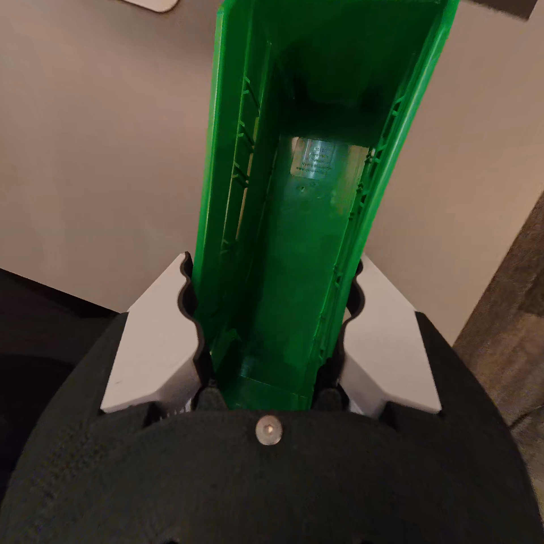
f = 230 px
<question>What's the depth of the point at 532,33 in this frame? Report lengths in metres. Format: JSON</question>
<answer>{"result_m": 0.275}</answer>
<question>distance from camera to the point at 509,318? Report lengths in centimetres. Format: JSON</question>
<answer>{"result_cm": 99.8}</answer>
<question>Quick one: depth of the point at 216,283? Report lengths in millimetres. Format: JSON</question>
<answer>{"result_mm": 143}</answer>
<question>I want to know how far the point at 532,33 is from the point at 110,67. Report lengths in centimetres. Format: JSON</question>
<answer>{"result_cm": 55.1}</answer>
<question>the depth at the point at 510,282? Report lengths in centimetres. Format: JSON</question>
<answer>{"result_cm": 97.0}</answer>
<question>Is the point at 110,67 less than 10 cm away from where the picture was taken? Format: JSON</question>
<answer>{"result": false}</answer>
